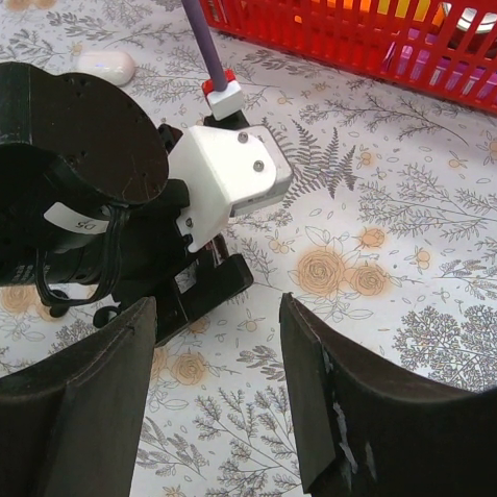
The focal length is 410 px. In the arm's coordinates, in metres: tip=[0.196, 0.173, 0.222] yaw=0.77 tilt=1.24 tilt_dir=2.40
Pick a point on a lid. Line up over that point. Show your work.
Lid: at (467, 16)
Going straight down, the gripper lands at: (262, 364)
Offset right in the picture ≈ 0.171 m
Offset up in the picture ≈ 0.242 m
Picture right, in the arm's axes = (cos(yaw), sin(yaw)) = (cos(0.77), sin(0.77)) = (0.718, 0.696)
Picture up, in the arm's axes = (-sin(yaw), cos(yaw)) = (-0.696, 0.718)
Move = offset right · picture right + offset up · picture up = 0.171 · (0.718, 0.696) + 0.242 · (-0.696, 0.718) = (-0.046, 0.293) m
New position = tip + move = (0.196, 0.173) + (-0.046, 0.293) = (0.150, 0.466) m
Distance to move = √((-0.046)² + 0.293²) = 0.297 m
Lined up before the move (within 0.02 m)? 0.297 ≥ 0.02, so no
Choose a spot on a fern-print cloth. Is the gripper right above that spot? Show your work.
Fern-print cloth: at (409, 231)
Going straight down, the gripper lands at: (262, 364)
Offset right in the picture ≈ 0.135 m
Offset up in the picture ≈ 0.112 m
Picture right, in the arm's axes = (cos(yaw), sin(yaw)) = (cos(0.77), sin(0.77)) = (0.718, 0.696)
Picture up, in the arm's axes = (-sin(yaw), cos(yaw)) = (-0.696, 0.718)
Move = offset right · picture right + offset up · picture up = 0.135 · (0.718, 0.696) + 0.112 · (-0.696, 0.718) = (0.019, 0.174) m
New position = tip + move = (0.196, 0.173) + (0.019, 0.174) = (0.215, 0.347) m
Distance to move = √(0.019² + 0.174²) = 0.175 m
Lined up (within 0.02 m)? 0.175 ≥ 0.02, so no
